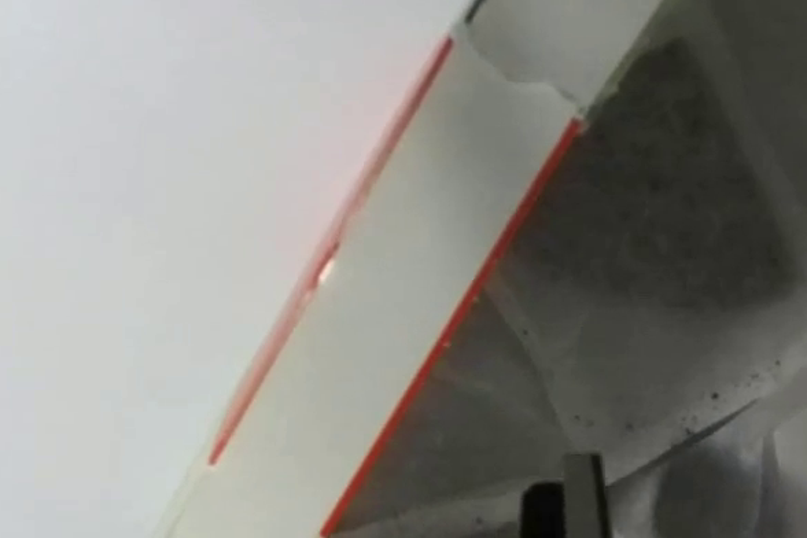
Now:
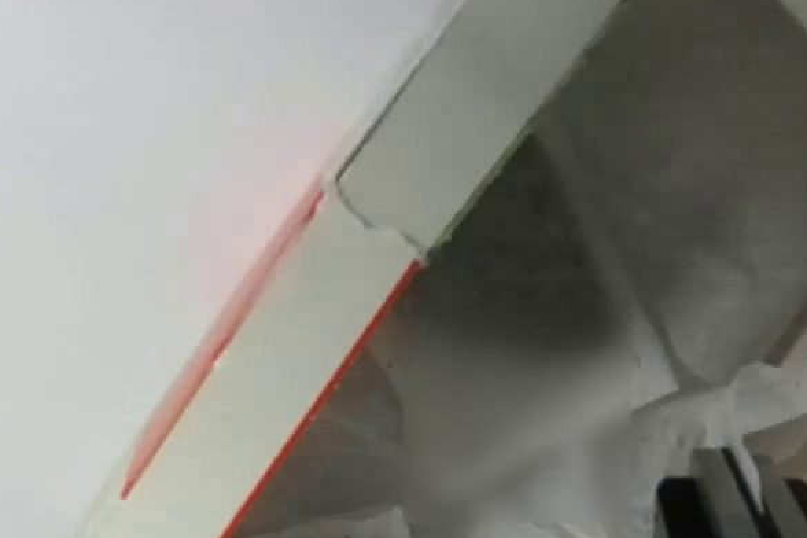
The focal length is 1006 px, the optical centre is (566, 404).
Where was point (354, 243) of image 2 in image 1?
[494, 103]
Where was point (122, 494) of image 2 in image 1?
[211, 460]
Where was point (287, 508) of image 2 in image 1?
[406, 490]
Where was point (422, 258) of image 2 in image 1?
[581, 119]
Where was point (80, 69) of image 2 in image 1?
[147, 7]
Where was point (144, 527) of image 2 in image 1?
[240, 501]
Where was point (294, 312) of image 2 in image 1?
[417, 203]
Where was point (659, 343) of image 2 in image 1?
out of view
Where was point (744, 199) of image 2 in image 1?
out of view
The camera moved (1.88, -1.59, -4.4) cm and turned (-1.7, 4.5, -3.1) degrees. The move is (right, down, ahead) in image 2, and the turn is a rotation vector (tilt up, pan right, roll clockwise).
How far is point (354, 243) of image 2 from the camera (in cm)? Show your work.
In image 1: (494, 103)
Lens distortion: small
Without the rotation = (494, 103) rotated by (1.7, -4.5, 3.1) degrees = (431, 62)
Parallax in y = 62 - 243 = -181 px
Pixels from centre = 62 - 404 = -342 px
Depth = (focal length × move down - pixels from centre × move ahead) / parallax = (1006 × (-1.59) - (-342) × (-4.4)) / (-181) = (-1599.54 - 1504.8) / (-181) = -3104.34 / (-181) = 17.2 cm
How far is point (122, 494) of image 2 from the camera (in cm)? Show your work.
In image 1: (211, 460)
Lens distortion: small
Without the rotation = (211, 460) rotated by (1.7, -4.5, 3.1) degrees = (118, 409)
Parallax in y = 409 - 494 = -85 px
Pixels from centre = 409 - 404 = 5 px
Depth = (focal length × move down - pixels from centre × move ahead) / parallax = (1006 × (-1.59) - 5 × (-4.4)) / (-85) = (-1599.54 - (-22)) / (-85) = -1577.54 / (-85) = 18.6 cm
